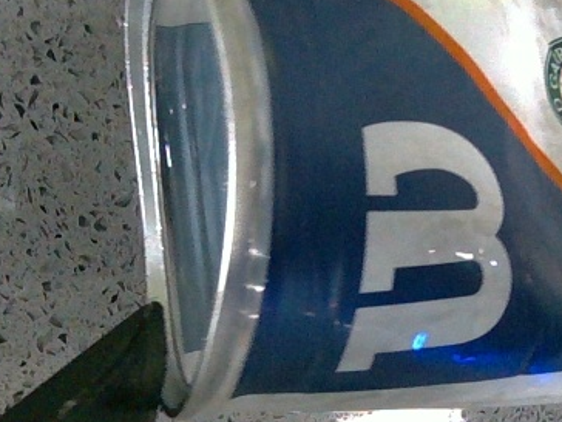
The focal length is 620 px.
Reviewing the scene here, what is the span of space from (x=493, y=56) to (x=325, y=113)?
3.8cm

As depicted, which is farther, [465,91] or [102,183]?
[102,183]

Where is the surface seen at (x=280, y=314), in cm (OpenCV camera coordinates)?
(0.0, 1.4, 8.6)

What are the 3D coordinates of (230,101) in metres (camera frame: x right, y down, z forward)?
(-0.007, -0.015, 0.085)

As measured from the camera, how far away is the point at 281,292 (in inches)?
3.37

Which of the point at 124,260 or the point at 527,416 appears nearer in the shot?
the point at 124,260

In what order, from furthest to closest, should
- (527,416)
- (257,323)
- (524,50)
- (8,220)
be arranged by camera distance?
(527,416), (8,220), (524,50), (257,323)

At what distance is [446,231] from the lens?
92 mm

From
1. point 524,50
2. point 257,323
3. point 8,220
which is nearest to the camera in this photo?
point 257,323

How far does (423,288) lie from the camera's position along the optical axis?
3.60 inches

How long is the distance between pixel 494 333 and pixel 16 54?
0.349ft

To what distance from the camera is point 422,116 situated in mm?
94

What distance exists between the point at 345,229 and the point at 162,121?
5.4cm

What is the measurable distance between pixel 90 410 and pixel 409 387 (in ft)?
0.16

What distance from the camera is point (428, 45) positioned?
99 mm

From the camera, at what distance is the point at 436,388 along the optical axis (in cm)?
10.0

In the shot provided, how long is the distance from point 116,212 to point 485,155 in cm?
8.0

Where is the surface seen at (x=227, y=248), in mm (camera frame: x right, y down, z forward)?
(-7, 5, 85)

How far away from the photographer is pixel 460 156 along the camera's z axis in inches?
3.74

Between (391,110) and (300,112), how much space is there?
0.050ft

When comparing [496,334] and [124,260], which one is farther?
[124,260]

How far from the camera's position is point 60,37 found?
132 mm

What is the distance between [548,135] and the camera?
0.11 metres
